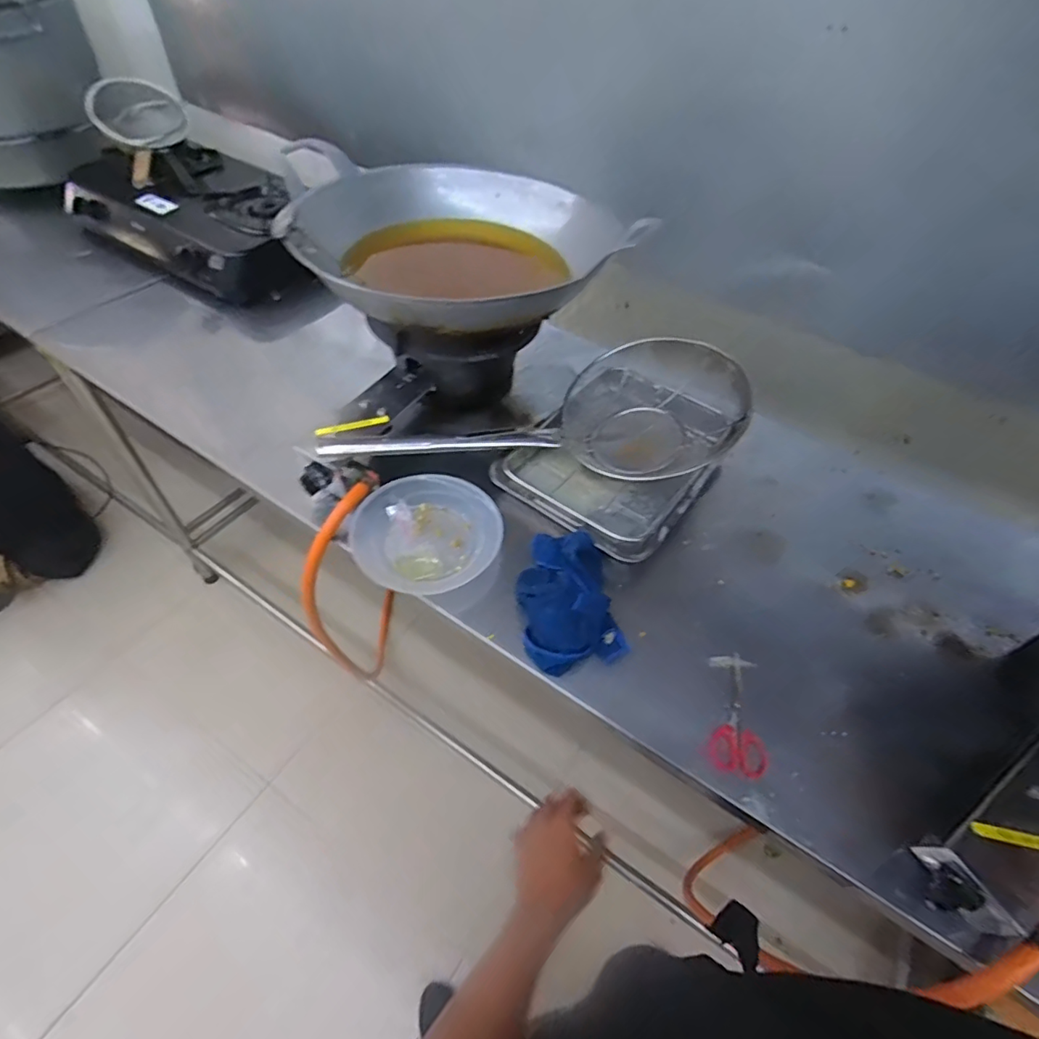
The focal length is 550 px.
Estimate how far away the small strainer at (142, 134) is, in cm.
126.1
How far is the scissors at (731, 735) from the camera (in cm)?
69.1
